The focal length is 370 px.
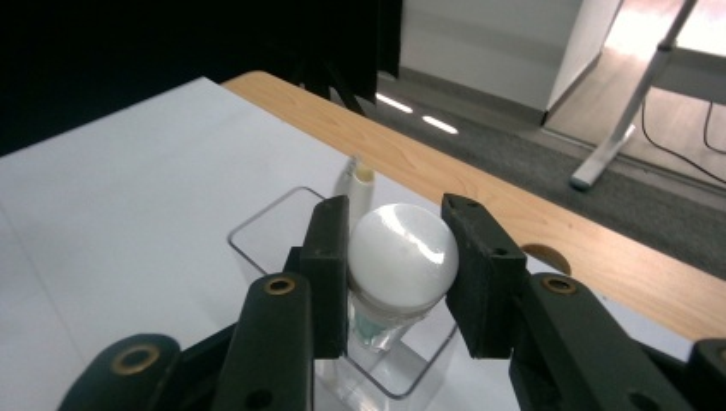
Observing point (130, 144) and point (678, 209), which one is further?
point (678, 209)

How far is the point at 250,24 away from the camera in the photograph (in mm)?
1135

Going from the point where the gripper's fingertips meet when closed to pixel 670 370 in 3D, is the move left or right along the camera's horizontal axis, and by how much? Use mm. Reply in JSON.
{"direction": "right", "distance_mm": 43}

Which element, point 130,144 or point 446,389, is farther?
point 130,144

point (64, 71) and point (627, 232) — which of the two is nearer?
point (64, 71)

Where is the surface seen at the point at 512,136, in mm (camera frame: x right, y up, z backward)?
(626, 285, -1544)

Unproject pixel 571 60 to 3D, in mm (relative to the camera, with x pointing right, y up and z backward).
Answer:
(841, 580, -1490)

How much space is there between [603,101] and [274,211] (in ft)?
6.403

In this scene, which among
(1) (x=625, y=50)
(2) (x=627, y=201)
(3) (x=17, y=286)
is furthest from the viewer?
(1) (x=625, y=50)

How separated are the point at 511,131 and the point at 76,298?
5.181 ft

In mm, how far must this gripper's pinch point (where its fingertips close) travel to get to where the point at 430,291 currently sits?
34

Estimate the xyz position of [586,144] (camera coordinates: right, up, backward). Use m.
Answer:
(0.902, 0.241, -1.489)

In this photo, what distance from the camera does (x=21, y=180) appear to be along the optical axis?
16.24 inches

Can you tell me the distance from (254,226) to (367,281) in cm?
15.4

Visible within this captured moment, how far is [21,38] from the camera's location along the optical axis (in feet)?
2.311

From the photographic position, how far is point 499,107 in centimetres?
163.9

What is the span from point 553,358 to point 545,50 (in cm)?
161.5

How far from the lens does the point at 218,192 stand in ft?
1.287

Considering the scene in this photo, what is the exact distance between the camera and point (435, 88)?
5.890 feet

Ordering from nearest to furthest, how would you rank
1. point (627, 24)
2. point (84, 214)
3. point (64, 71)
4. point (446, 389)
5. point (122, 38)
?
point (446, 389) < point (84, 214) < point (64, 71) < point (122, 38) < point (627, 24)

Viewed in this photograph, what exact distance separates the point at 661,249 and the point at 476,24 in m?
1.044

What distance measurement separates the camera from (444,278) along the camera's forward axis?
0.084 meters

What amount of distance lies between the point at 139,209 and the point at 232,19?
893 millimetres

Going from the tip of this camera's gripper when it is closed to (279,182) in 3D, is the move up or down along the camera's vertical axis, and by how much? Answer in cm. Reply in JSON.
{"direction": "up", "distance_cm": 3.1}

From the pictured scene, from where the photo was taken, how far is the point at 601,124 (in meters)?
1.586

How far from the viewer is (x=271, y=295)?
0.065 m

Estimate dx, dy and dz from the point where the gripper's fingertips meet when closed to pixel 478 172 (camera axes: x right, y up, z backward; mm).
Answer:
(127, 44, -321)
